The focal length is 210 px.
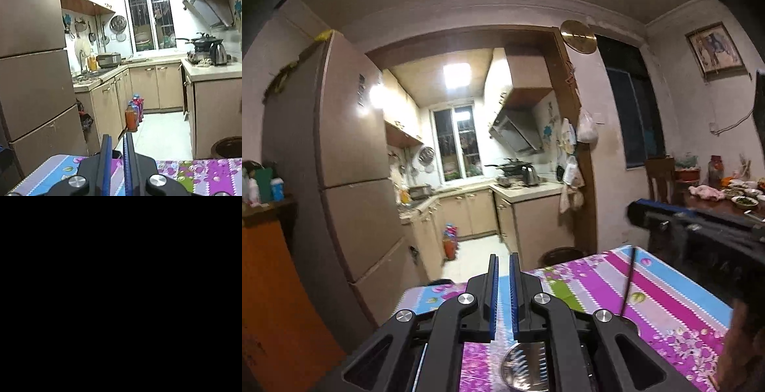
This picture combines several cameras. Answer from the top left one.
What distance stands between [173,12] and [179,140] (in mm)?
2110

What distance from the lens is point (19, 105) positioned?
832 mm

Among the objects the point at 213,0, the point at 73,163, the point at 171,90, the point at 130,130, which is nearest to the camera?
the point at 73,163

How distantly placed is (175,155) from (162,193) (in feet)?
6.540

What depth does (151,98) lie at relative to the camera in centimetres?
307.9

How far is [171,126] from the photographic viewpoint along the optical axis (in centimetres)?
260.0

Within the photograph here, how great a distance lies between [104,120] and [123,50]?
1.759m

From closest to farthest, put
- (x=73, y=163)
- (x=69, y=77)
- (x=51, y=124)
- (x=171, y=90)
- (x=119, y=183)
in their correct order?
(x=119, y=183) → (x=73, y=163) → (x=51, y=124) → (x=69, y=77) → (x=171, y=90)

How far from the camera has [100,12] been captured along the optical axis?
297.7 centimetres

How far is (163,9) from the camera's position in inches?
126.07

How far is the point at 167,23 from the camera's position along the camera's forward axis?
3.250m

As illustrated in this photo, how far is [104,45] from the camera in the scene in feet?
11.173

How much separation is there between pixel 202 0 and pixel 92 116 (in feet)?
5.463

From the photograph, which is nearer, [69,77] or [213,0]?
[69,77]

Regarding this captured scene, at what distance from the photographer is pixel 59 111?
1102 millimetres

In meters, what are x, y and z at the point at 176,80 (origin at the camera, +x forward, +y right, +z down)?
(2.865, 0.783, -0.248)

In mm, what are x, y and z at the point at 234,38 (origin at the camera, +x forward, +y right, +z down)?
(1861, 1172, -605)

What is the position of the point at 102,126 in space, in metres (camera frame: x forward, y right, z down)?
(1.891, -0.165, 0.259)

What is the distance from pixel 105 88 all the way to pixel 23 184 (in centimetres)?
153.9

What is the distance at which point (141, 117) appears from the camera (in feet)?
9.721

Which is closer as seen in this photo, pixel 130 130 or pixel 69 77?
pixel 69 77

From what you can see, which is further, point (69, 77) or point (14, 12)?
point (69, 77)

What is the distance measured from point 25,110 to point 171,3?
9.996ft
